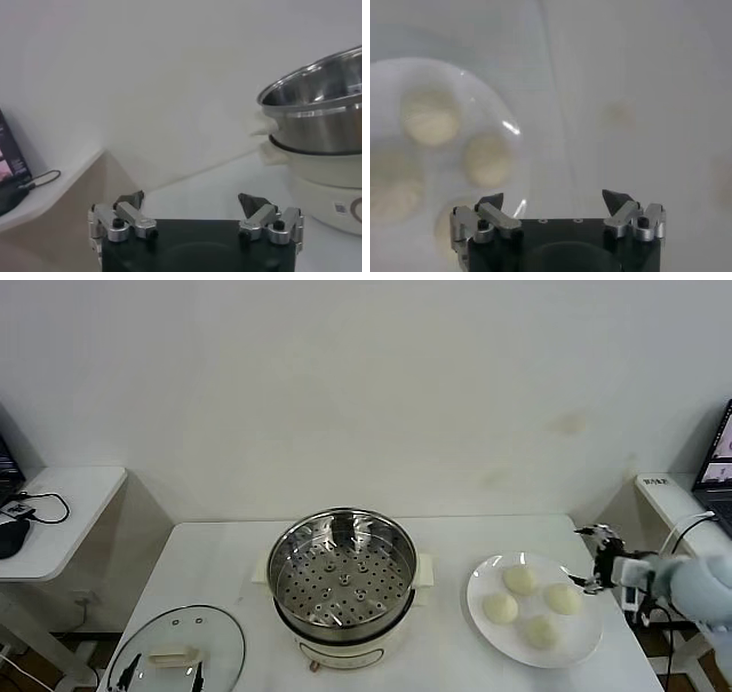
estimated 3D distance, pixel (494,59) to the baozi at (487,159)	195 mm
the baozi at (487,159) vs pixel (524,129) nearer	The baozi at (487,159)
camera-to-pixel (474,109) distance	397 mm
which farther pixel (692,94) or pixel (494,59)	Pixel (494,59)
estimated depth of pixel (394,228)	285 mm
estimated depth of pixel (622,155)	484 mm
